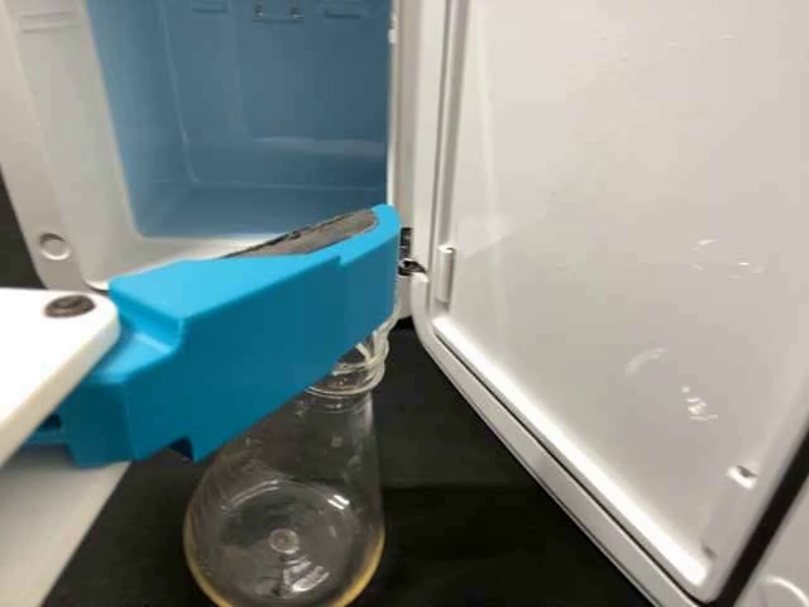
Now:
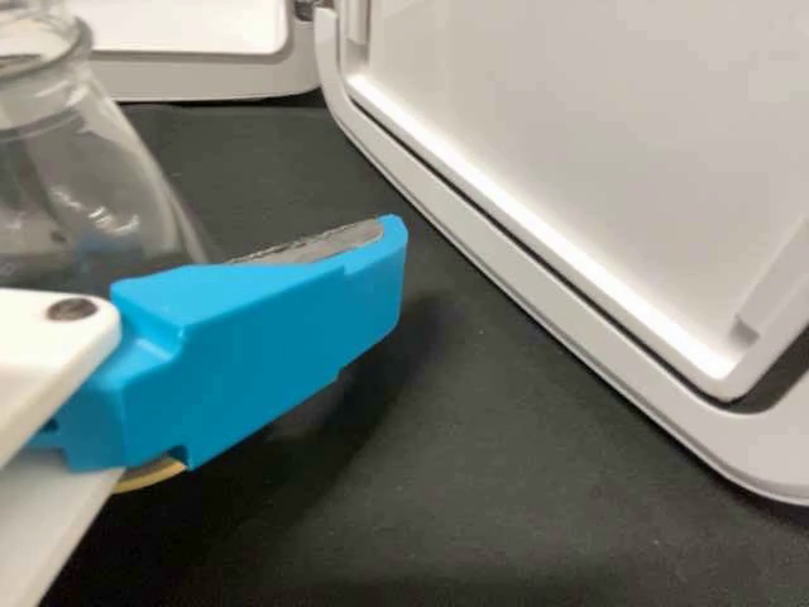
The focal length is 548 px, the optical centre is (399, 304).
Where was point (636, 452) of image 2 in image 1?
out of view
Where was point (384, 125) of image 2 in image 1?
[459, 356]
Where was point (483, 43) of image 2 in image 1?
[526, 322]
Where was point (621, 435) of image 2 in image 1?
out of view
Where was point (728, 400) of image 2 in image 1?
[705, 602]
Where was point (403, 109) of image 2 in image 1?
[473, 346]
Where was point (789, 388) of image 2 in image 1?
[739, 594]
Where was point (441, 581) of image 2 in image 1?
out of view
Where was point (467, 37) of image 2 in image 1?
[515, 315]
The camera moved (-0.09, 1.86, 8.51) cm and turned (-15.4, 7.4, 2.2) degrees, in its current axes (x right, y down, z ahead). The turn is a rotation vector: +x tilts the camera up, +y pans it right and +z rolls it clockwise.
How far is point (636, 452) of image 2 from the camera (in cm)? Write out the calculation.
Match in image 1: out of view, so can't triangulate
Depth ≈ 16.5 cm
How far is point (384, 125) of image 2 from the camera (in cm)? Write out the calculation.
Match in image 1: (459, 356)
Lens distortion: small
With the camera's turn undone = (459, 356) rotated by (15.4, -7.4, -2.2) degrees = (387, 207)
Shift in y = 207 - 125 = 82 px
Pixels from centre = 207 - 304 = -97 px
Depth = (focal length · move down - pixels from centre · move ahead) / shift = (548 · 1.86 - (-97) · 8.51) / 82 = (1019.28 - (-825.47)) / 82 = 1844.75 / 82 = 22.5 cm
